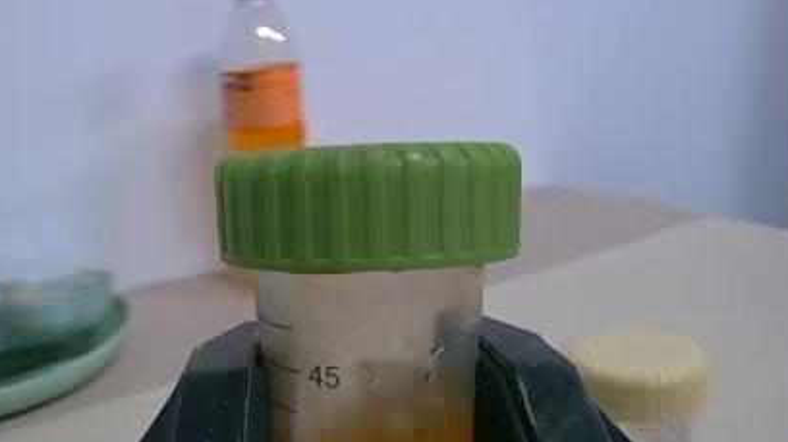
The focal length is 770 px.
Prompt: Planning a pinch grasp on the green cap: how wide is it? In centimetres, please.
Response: About 1.2cm.

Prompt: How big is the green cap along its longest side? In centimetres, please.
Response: About 3.3cm.

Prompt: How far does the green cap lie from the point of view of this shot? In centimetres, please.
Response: About 7.3cm.

